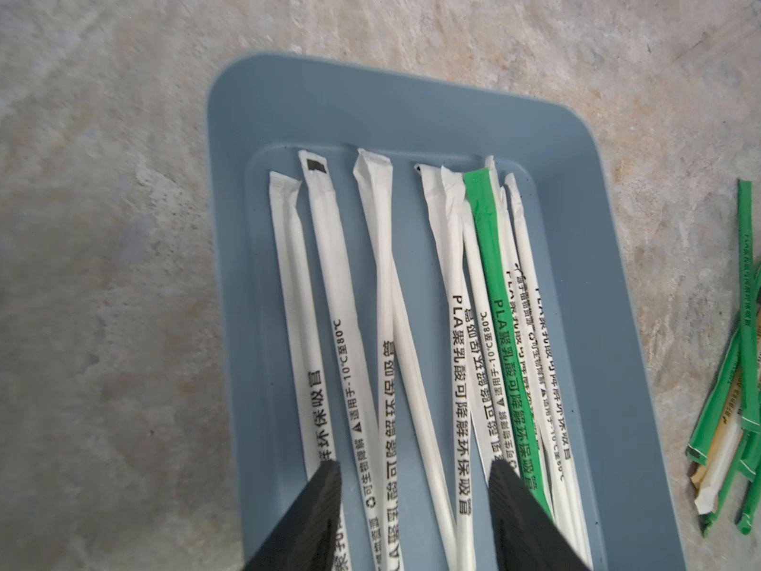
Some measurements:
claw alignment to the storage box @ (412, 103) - 0.3 cm to the left; 9.2 cm up
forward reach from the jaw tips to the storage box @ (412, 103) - 9.8 cm
